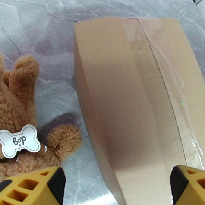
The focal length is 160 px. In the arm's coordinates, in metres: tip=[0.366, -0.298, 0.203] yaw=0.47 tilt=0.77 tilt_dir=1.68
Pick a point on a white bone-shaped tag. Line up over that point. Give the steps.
White bone-shaped tag: pixel (19, 141)
Spot straight below the gripper: (109, 165)
Offset right in the image ≈ -0.093 m
Offset up in the image ≈ 0.009 m
Image right, in the arm's axes = (cos(yaw), sin(yaw)) = (cos(0.47), sin(0.47)) = (0.892, 0.453)
Image up, in the arm's axes = (-sin(yaw), cos(yaw)) = (-0.453, 0.892)
Move = offset right × image right + offset up × image up = -0.093 × (0.892, 0.453) + 0.009 × (-0.453, 0.892) = (-0.087, -0.034) m
New position = tip + move = (0.366, -0.298) + (-0.087, -0.034) = (0.279, -0.332) m
Distance to move = √((-0.087)² + (-0.034)²) = 0.093 m
Lined up already (within 0.02 m)? 0.093 ≥ 0.02, so no
